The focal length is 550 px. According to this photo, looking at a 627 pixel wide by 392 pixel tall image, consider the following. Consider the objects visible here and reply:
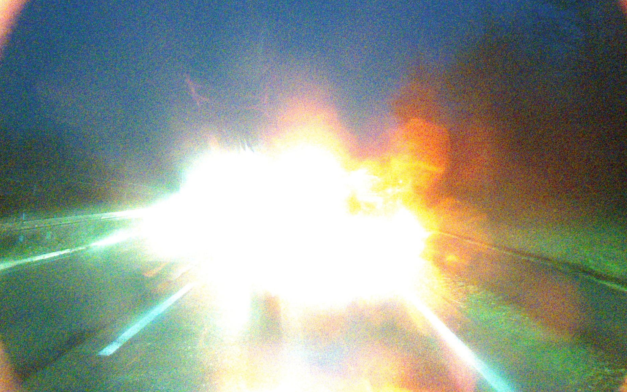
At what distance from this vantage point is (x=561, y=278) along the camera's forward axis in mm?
9450

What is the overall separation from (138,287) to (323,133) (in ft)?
14.6

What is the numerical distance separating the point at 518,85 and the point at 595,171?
6081mm

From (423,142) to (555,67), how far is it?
1825cm

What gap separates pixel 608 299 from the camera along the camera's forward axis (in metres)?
7.70

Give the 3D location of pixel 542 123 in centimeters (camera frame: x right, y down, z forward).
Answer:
(868, -263, 2052)

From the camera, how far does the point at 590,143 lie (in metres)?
16.5

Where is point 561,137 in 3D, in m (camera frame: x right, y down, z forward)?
(8.49, -1.90, 18.52)

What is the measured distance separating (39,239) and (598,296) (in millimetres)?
13194

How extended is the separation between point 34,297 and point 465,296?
6067 mm

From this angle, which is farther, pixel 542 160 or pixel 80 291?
pixel 542 160

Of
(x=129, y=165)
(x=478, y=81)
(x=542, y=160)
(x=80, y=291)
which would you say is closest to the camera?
(x=80, y=291)

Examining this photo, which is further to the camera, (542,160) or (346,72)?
(542,160)

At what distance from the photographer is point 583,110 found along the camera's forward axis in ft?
57.9

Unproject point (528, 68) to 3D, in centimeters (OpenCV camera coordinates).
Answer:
(887, -501, 2232)

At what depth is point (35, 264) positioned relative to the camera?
36.2 ft

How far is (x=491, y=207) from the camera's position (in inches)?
980

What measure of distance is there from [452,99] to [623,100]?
42.0ft

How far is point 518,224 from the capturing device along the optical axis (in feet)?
63.9

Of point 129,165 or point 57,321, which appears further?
point 129,165

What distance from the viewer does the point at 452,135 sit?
1547 inches

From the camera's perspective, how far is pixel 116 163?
32.1 metres

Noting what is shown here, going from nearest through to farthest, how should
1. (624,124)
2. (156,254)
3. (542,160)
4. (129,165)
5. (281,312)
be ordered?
1. (281,312)
2. (156,254)
3. (624,124)
4. (542,160)
5. (129,165)
